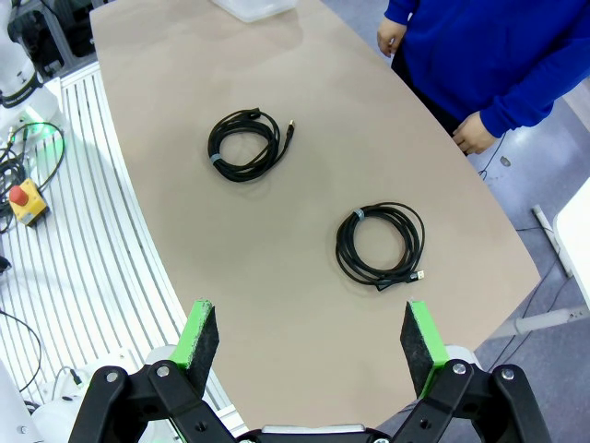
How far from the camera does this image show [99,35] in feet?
2.13

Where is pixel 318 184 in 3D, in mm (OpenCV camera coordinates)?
(37, -75, 552)

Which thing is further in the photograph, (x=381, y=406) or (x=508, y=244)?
(x=508, y=244)

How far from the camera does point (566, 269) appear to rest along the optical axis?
1.56 meters

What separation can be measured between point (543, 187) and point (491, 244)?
1.78 metres

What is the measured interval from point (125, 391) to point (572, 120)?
343.5cm

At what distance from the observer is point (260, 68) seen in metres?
0.64

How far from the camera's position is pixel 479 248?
1.786ft

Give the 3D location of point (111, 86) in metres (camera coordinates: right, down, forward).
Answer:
(-0.396, -0.305, 0.588)

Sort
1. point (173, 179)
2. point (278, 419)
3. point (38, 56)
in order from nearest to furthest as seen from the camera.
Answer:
point (278, 419), point (173, 179), point (38, 56)

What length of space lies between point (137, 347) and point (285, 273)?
0.33 meters

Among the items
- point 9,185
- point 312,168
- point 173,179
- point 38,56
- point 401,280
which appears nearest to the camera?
point 401,280

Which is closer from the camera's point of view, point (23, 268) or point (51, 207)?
point (23, 268)

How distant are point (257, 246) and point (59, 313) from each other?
0.46 metres

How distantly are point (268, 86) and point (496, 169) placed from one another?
1710 millimetres

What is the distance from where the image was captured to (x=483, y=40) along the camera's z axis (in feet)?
1.78

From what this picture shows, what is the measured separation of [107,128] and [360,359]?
76.6cm

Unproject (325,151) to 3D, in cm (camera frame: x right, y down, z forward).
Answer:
(5.2, -13.7, 57.7)

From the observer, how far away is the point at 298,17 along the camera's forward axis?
723mm

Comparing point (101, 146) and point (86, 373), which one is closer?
point (86, 373)

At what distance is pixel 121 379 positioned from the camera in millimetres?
85

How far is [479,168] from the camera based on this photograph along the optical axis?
5.698ft

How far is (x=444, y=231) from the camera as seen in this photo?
0.55 metres
